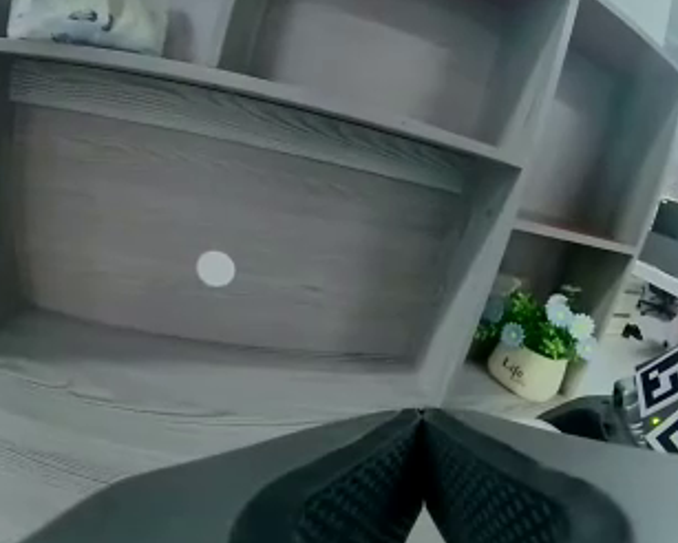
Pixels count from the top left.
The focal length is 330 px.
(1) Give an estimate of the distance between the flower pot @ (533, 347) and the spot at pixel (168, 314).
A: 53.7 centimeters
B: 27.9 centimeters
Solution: A
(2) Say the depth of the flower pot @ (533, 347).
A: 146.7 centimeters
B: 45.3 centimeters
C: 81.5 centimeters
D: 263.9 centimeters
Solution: B
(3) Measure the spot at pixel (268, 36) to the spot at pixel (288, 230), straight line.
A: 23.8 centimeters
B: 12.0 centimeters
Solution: A
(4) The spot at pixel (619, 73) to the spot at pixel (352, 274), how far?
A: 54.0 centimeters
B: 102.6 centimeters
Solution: A
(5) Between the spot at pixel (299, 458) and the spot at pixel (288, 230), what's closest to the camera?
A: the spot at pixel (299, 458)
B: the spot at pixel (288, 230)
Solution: A
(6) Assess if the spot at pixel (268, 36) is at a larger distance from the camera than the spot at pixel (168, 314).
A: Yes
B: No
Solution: B
